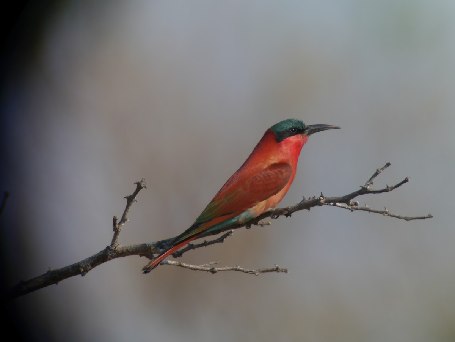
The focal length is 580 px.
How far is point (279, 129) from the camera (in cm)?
68.0
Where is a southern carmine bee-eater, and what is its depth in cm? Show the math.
Location: (251, 183)
Edges: (143, 271), (334, 125)
Apparent size = sqrt((334 - 143)^2 + (271 - 125)^2) = 240 px
Physical size ≈ 25.0 cm
Depth = focal length * physical size / apparent size = 580 * 25.0 / 240 = 60.4 cm
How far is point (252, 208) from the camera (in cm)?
58.1
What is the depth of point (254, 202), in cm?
58.3
